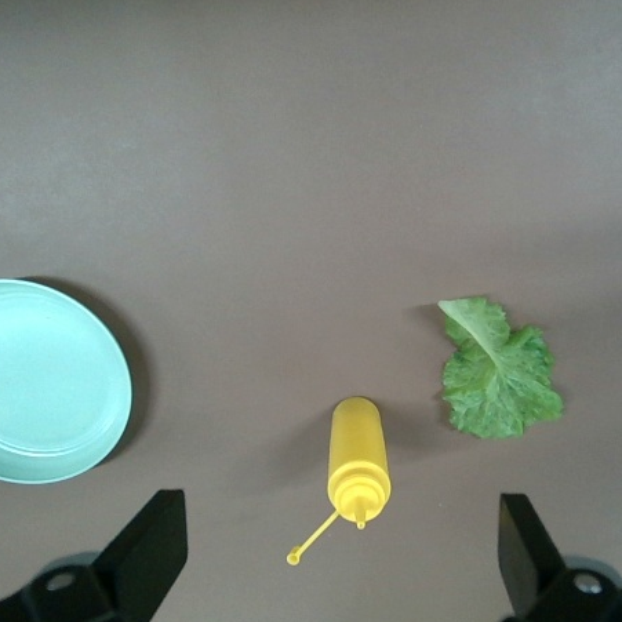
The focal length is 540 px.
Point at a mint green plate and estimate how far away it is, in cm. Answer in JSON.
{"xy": [29, 379], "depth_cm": 50.4}
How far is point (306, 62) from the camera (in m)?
0.459
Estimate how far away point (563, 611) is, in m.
0.096
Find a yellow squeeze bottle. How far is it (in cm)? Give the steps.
Position in the image: (359, 461)
Edge pixels: (327, 480), (387, 500)
Size in pixels = sqrt((387 - 327)^2 + (500 - 480)^2) = 63 px
True size: about 4.8 cm
Distance = focal length * true size / size in pixels = 540 * 4.8 / 63 = 41.1 cm
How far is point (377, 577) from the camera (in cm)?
57.8
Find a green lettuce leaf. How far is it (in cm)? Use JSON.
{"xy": [497, 378], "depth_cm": 51.6}
